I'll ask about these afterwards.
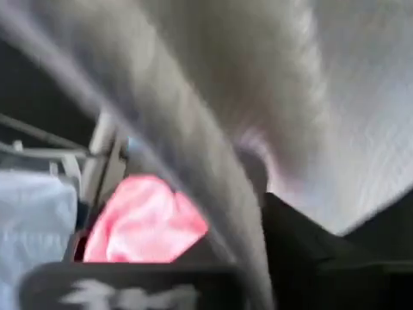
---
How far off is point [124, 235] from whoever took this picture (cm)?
It's roughly 31.7 cm from the lens.
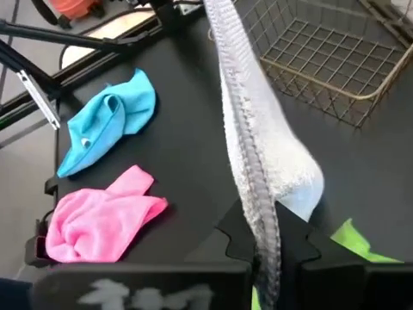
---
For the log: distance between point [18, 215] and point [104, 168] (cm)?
Looks like 178.4 cm.
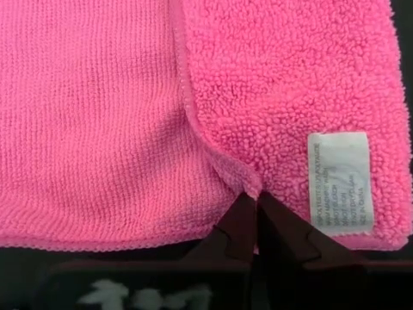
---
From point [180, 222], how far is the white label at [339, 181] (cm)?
roughly 6.3 cm
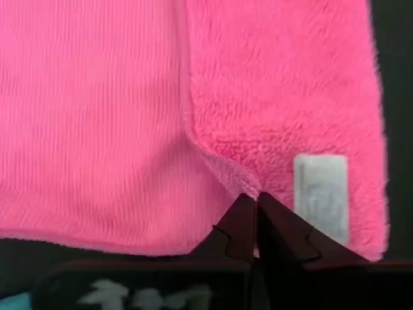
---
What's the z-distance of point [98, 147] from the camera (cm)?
It's 12.8 cm away.
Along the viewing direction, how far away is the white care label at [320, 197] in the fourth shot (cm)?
The white care label at [320, 197] in the fourth shot sits about 11.0 cm away.
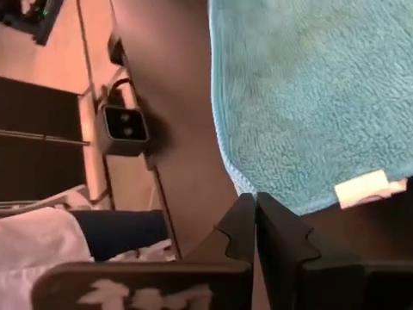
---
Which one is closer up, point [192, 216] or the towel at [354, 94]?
The towel at [354, 94] is closer.
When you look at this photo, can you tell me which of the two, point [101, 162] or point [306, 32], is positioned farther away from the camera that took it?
The farther one is point [101, 162].
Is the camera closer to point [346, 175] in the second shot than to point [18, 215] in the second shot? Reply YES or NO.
YES
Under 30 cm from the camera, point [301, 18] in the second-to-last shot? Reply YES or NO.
YES
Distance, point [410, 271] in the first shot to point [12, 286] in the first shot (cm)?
Looks like 79.0 cm.
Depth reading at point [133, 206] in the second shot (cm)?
48.9 cm or so.
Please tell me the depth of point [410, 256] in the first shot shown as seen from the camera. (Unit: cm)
17.6 cm or so.
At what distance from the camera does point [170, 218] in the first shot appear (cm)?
29.7 cm.
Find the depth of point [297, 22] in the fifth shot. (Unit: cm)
About 18.2 cm from the camera.
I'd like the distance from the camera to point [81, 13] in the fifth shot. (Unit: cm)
Maybe 312.3 cm.
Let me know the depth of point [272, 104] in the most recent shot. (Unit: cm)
It's roughly 18.5 cm from the lens.
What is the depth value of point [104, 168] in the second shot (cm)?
Maybe 59.3 cm.
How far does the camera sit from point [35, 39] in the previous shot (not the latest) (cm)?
Looks like 13.4 cm.
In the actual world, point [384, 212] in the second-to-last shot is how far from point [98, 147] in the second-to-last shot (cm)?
approx 12.9 cm
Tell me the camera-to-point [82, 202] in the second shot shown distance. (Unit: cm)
54.9 cm from the camera.
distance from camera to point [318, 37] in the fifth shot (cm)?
17.2 cm, roughly.
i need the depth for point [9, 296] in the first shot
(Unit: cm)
Point [9, 296] in the first shot sits about 61.0 cm away.
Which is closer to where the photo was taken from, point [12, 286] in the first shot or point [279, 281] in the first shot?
Point [279, 281] in the first shot, it seems.
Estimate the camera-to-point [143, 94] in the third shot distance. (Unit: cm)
Estimated at 12.2 cm.
